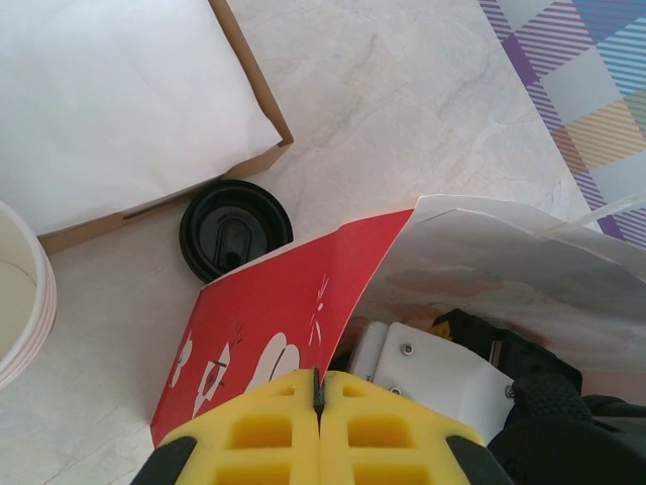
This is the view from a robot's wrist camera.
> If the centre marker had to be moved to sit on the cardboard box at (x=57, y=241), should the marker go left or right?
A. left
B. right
A.
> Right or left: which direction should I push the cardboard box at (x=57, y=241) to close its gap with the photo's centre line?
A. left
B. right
B.
